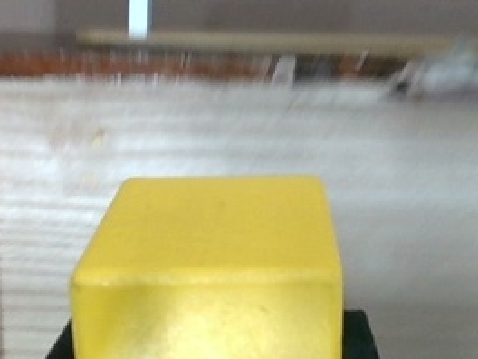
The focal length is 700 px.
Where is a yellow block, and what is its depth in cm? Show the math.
Pixel: (209, 278)
Opposite edges: (75, 339), (341, 339)
Size in the image = 341 - 75 = 266 px
Real size ≈ 4.9 cm
Distance from the camera = focal length · real size / size in the image = 700 · 4.9 / 266 = 12.9 cm
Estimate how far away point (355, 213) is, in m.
0.322
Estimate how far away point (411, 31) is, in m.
0.413
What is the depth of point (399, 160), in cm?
31.6
